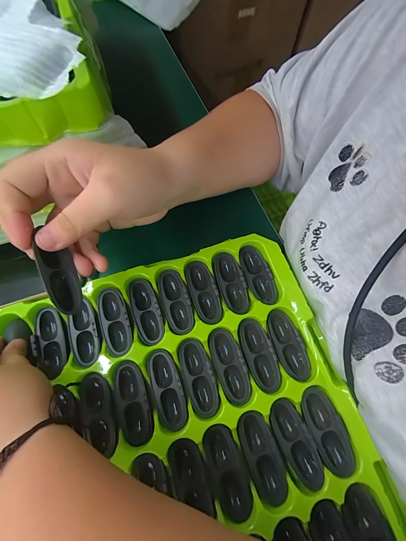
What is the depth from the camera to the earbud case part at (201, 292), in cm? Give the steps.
Opposite edges: (193, 261), (214, 324)
Physical span parallel to the image plane ≈ 6.9 cm
Apparent span = √((214 - 193)² + (324 - 261)²) = 66 px
Focal length ≈ 250 px
Distance = focal length · physical span / apparent span = 250 · 6.9 / 66 = 26.1 cm
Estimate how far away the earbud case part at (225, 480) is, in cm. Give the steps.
Opposite edges: (214, 425), (243, 522)
Physical span parallel to the image plane ≈ 8.4 cm
Apparent span = √((243 - 214)² + (522 - 425)²) = 101 px
Distance = focal length · physical span / apparent span = 250 · 8.4 / 101 = 20.8 cm
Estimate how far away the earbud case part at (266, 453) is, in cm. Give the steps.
Opposite edges: (247, 412), (280, 505)
Physical span parallel to the image plane ≈ 8.5 cm
Apparent span = √((280 - 247)² + (505 - 412)²) = 99 px
Distance = focal length · physical span / apparent span = 250 · 8.5 / 99 = 21.5 cm
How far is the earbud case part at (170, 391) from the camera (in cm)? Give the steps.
Opposite edges: (158, 350), (178, 431)
Physical span parallel to the image plane ≈ 7.6 cm
Apparent span = √((178 - 158)² + (431 - 350)²) = 83 px
Distance = focal length · physical span / apparent span = 250 · 7.6 / 83 = 22.9 cm
